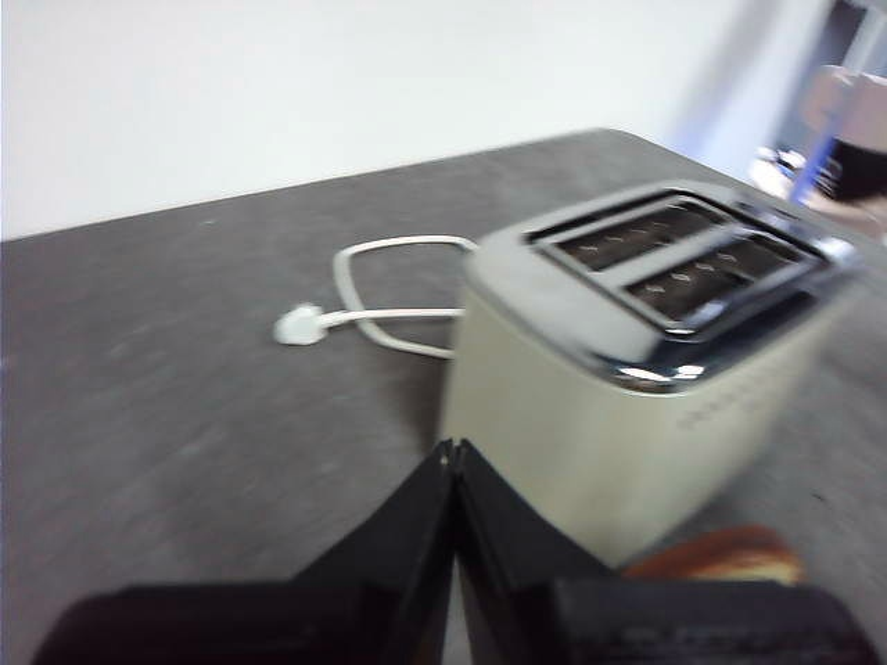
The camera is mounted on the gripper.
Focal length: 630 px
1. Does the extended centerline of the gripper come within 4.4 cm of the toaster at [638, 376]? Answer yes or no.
no
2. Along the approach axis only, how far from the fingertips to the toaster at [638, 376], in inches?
5.9 in from the fingertips.
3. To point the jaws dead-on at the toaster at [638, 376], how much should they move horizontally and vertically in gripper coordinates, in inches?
It's 3.2 in to the right and 1.8 in down in the gripper's frame.
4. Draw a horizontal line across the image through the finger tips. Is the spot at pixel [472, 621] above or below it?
The spot at pixel [472, 621] appears below the finger tips in the image.
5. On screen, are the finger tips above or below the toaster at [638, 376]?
In the photo, the finger tips are below the toaster at [638, 376].
